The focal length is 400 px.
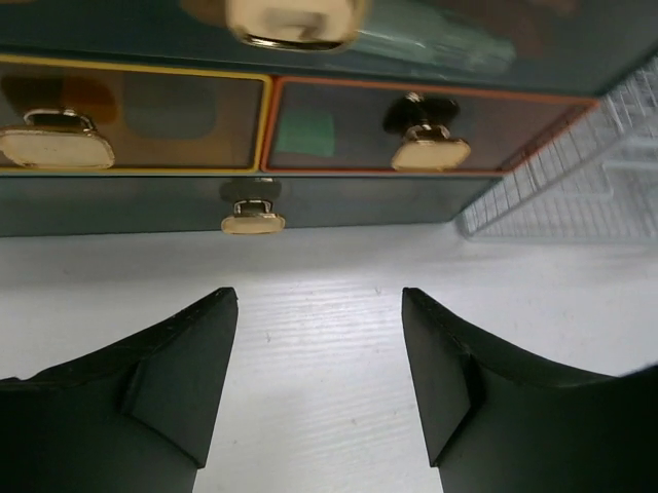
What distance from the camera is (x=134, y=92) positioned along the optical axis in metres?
0.151

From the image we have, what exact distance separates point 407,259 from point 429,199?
5.5 centimetres

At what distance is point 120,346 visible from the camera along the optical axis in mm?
90

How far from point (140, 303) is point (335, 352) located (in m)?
0.133

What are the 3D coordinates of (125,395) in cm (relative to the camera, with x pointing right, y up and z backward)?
(-3.7, -2.6, -7.2)

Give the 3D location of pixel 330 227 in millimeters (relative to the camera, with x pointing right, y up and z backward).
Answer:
(-1, 19, -310)

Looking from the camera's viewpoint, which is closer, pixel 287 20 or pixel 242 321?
pixel 287 20

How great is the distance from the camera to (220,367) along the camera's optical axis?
0.424 ft

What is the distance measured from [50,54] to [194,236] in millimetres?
160

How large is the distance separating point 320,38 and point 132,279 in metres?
0.206

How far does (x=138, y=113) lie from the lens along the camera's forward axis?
0.162 m

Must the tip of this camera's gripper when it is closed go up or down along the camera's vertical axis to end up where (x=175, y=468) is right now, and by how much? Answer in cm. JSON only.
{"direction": "down", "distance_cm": 3.4}

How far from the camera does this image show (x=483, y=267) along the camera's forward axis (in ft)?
1.095

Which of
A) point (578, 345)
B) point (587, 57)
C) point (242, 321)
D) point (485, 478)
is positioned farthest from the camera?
point (578, 345)

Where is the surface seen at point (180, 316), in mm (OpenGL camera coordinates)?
(-42, -18, -111)

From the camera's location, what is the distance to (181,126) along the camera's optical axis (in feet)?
0.569

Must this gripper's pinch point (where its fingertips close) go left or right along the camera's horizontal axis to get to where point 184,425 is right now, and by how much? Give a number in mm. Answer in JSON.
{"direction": "left", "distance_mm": 30}

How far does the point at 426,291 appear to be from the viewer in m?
0.313

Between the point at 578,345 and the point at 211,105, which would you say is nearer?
the point at 211,105

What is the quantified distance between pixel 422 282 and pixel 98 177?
0.748 ft

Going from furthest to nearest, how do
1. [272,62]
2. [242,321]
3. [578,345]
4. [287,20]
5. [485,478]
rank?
1. [578,345]
2. [242,321]
3. [272,62]
4. [287,20]
5. [485,478]

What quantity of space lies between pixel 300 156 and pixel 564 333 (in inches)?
10.59

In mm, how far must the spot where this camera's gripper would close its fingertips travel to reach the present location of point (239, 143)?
88

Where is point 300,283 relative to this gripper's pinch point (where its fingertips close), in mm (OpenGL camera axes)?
(-17, -7, -140)

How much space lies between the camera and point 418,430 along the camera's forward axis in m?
0.274

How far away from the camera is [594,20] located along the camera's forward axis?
15.1 centimetres

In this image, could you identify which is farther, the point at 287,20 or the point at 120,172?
the point at 120,172
